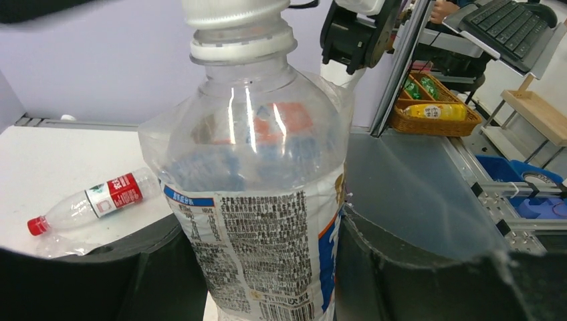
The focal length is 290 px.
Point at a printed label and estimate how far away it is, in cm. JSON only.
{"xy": [111, 195], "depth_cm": 57.5}
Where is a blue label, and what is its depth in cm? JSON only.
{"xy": [194, 202], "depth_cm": 8.0}
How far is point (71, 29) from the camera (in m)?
0.68
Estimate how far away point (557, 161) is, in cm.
190.1
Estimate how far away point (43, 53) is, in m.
0.71
